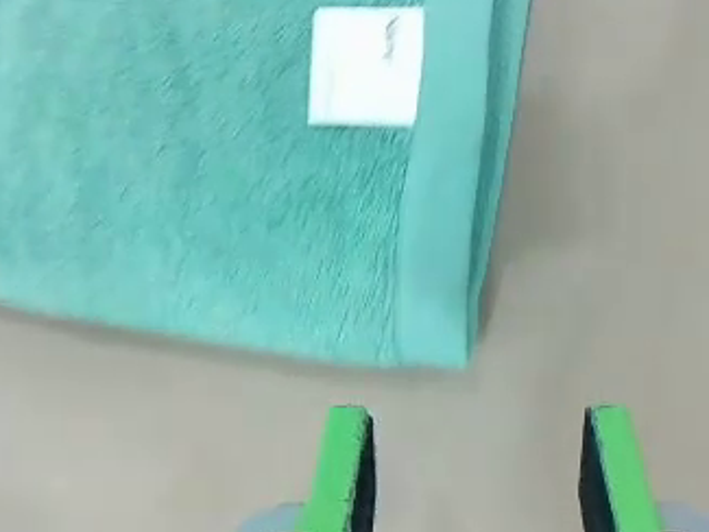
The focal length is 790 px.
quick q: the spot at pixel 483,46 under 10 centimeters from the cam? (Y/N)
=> N
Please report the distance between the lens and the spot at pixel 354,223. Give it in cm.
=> 23.1 centimeters
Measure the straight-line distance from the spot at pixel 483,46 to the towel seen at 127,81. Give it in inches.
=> 4.4 inches
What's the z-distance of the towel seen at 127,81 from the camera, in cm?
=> 24.1 centimeters
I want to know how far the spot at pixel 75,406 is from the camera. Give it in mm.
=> 269 millimeters
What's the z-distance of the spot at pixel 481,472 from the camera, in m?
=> 0.238 meters
